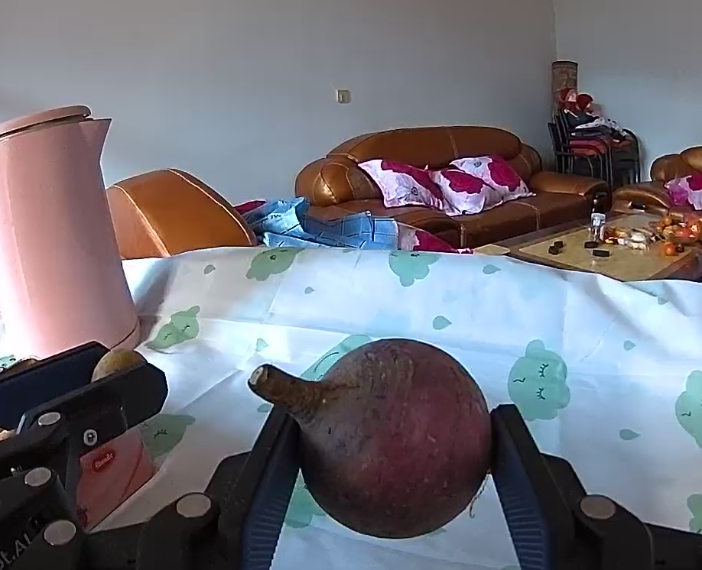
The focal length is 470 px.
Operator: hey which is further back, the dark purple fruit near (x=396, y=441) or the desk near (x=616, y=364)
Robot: The desk.
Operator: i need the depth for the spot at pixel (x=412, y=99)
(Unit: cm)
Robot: 317.6 cm.
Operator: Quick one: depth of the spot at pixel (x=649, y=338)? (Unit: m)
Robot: 0.281 m.
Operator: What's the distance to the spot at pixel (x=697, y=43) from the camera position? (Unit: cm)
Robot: 280.0 cm.
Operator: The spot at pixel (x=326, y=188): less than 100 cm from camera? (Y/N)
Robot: N.
